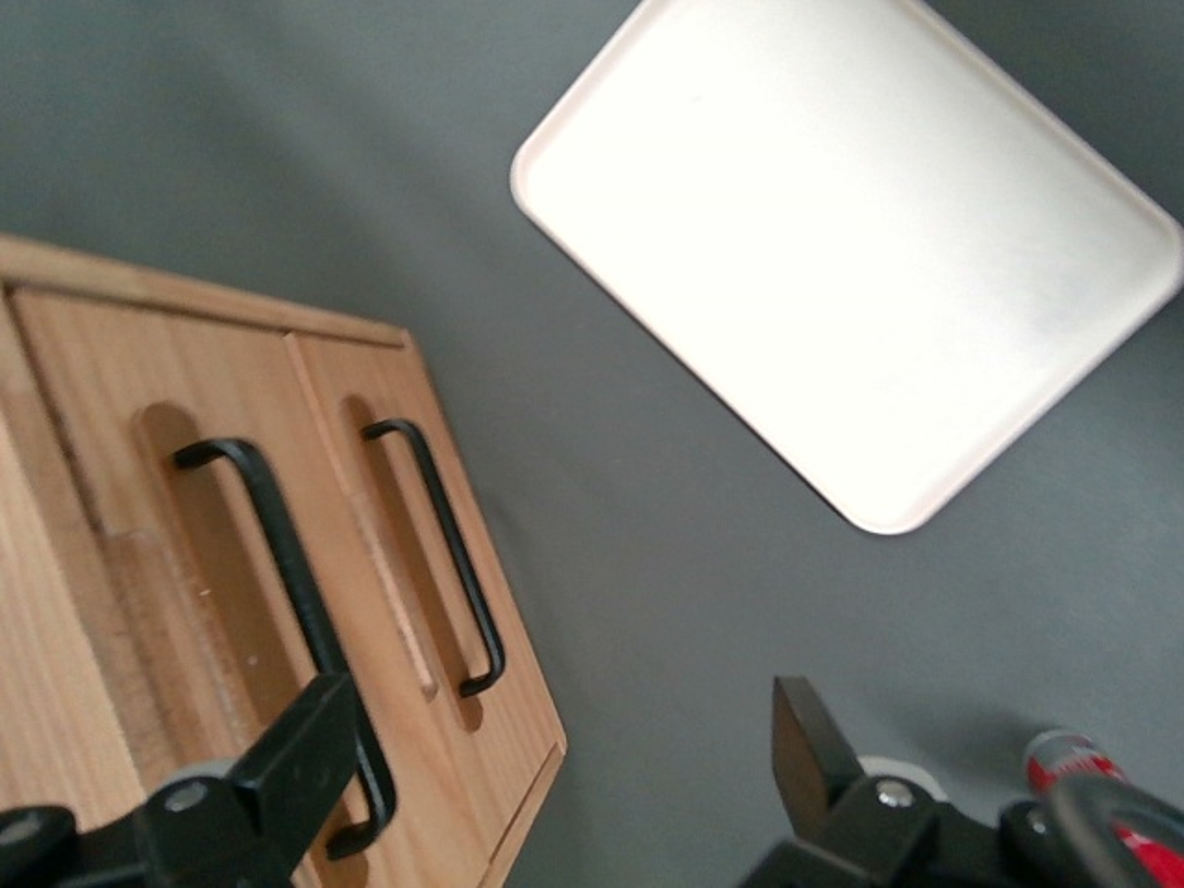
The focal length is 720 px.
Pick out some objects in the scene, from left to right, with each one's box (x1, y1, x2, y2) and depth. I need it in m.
wooden cabinet: [0, 239, 566, 886]; 0.244 m
white tray: [512, 0, 1184, 533]; 0.479 m
red can: [1025, 729, 1184, 888]; 0.469 m

